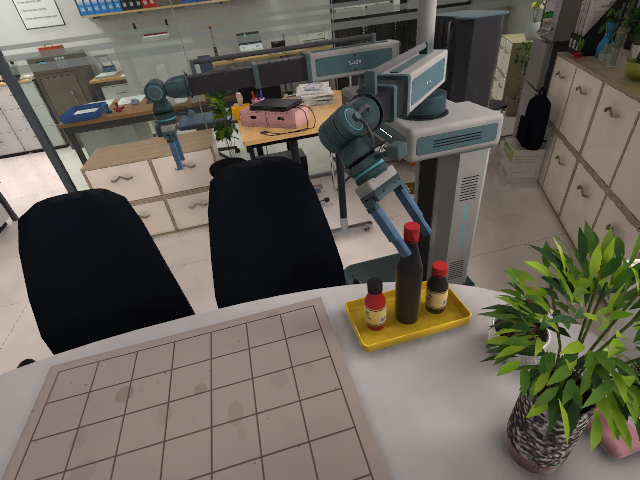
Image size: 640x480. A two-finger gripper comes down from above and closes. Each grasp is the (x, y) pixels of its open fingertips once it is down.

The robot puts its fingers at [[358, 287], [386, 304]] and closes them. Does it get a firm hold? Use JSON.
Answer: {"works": true}

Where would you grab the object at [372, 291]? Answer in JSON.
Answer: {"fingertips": [[361, 285], [388, 303]]}

